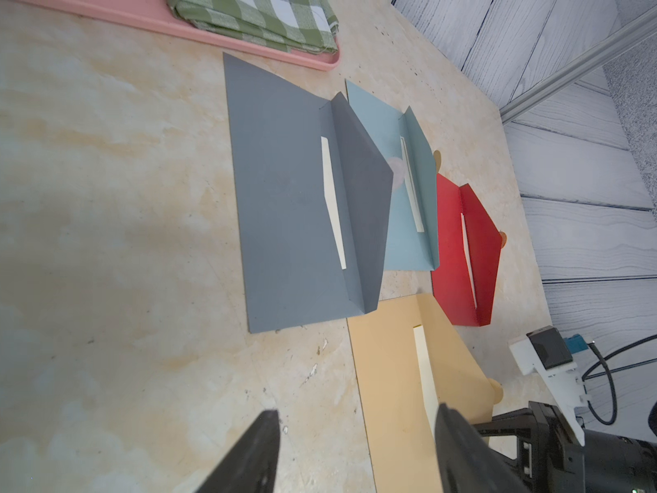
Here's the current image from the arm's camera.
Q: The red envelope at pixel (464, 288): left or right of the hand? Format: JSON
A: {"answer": "right"}
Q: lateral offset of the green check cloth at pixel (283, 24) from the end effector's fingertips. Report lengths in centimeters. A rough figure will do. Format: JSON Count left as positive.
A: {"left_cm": 7}
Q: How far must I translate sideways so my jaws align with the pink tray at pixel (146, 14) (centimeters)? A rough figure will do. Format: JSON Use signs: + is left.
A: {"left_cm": 14}
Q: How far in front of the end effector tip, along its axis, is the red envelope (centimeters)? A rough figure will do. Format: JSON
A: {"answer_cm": 28}
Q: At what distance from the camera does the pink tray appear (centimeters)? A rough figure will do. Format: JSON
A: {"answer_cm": 19}
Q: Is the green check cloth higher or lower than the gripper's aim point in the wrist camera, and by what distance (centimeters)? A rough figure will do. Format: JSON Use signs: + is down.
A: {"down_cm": -16}
